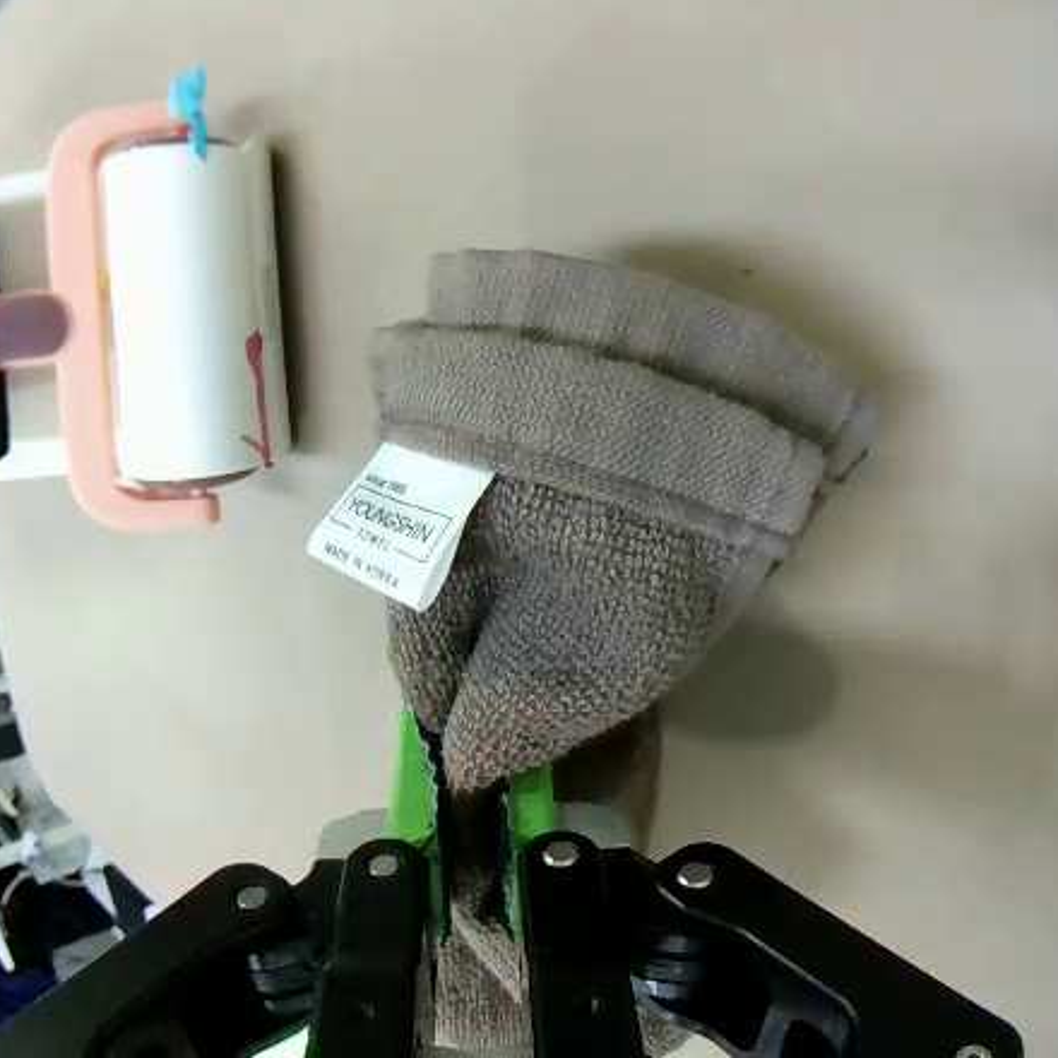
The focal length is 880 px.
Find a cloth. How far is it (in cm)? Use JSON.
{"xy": [664, 438], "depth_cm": 11.9}
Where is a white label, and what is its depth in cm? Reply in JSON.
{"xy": [393, 530], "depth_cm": 13.0}
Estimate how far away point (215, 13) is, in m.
0.28
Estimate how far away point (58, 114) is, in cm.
39.6
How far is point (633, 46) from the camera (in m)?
0.18
